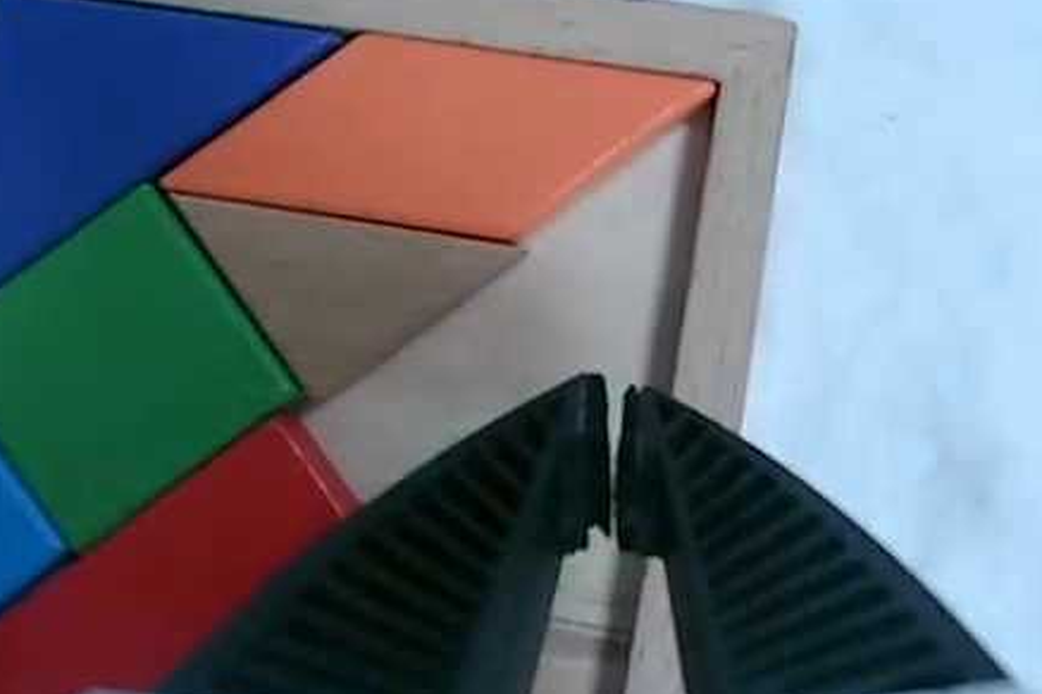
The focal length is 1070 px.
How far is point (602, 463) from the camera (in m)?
0.127
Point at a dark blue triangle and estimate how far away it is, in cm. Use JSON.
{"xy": [110, 108], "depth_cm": 15.3}
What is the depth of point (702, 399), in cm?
15.4
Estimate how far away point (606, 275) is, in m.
0.155
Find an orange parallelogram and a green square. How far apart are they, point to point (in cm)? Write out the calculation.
Orange parallelogram: at (442, 118), depth ≈ 15.3 cm
Green square: at (110, 356), depth ≈ 14.7 cm
Difference in the image plane ≈ 5.5 cm
Depth difference = 15.3 - 14.7 = 0.6 cm
Total distance = sqrt(difference in the image plane^2 + depth difference^2) = sqrt(5.5^2 + 0.6^2) = 5.5 cm
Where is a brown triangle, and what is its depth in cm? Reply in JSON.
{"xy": [349, 287], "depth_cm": 15.0}
